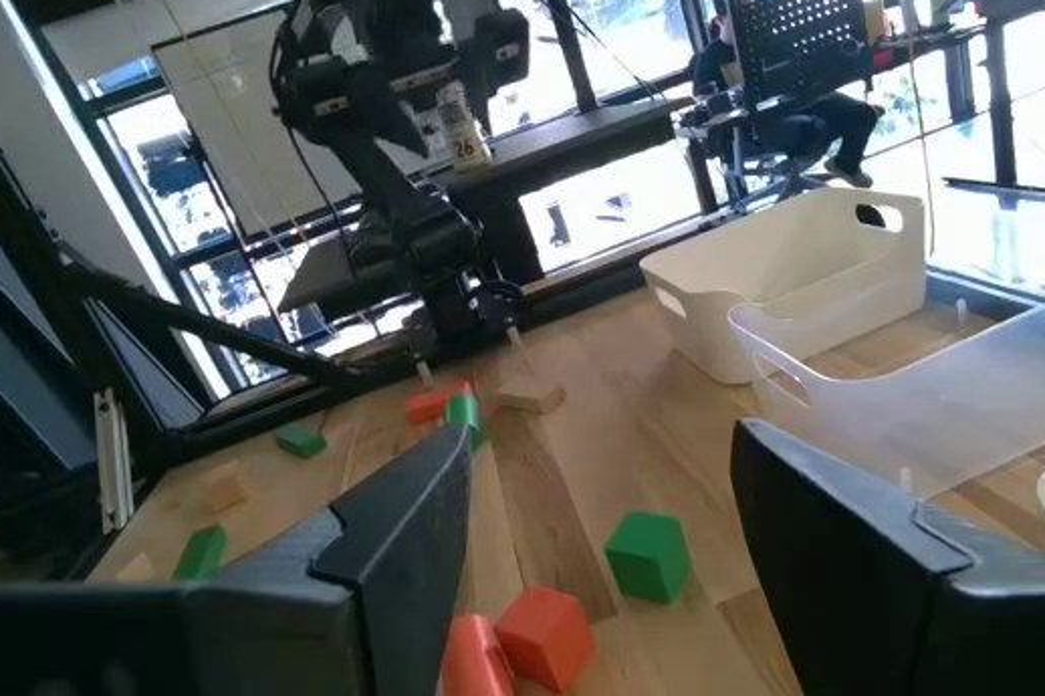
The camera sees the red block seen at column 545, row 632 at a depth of 292 mm.
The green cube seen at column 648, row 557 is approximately 41 mm in width.
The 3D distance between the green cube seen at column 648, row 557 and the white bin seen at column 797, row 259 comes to 394 mm.
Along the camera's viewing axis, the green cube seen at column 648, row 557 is 315 mm out.
